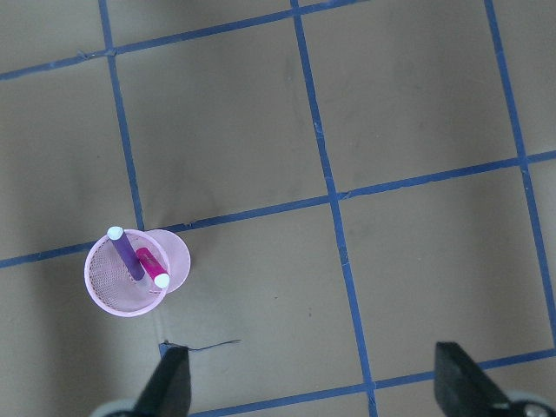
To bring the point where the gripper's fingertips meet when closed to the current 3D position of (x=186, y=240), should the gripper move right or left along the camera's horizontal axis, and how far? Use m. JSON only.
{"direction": "left", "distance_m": 0.130}

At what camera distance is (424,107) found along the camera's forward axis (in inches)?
19.72

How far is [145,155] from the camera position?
1.687ft

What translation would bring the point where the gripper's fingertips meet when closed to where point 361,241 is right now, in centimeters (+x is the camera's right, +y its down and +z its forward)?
(9.0, -1.7, 34.2)

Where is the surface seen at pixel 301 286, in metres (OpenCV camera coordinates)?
(0.026, 0.097, 0.505)

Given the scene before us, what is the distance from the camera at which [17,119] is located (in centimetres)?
52.2

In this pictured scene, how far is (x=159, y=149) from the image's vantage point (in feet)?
1.685

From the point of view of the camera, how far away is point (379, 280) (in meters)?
0.501

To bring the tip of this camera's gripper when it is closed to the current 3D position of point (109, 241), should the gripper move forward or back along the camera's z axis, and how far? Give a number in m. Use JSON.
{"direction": "forward", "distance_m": 0.269}

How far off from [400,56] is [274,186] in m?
0.225

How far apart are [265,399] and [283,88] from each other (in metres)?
0.391

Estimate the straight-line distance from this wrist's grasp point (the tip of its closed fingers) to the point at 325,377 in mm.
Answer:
378

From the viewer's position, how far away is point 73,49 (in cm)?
51.9

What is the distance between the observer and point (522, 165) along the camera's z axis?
49.5 cm

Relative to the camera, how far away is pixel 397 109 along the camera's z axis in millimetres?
502

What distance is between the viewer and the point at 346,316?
50.3 cm

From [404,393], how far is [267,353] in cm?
17.6

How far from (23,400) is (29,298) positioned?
5.26 inches

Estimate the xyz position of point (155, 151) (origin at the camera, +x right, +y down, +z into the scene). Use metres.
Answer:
(-0.157, -0.072, 0.514)

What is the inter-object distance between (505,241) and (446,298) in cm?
10.1

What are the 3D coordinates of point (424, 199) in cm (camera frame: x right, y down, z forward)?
(17.9, -1.1, 50.0)

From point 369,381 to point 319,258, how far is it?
0.165 metres
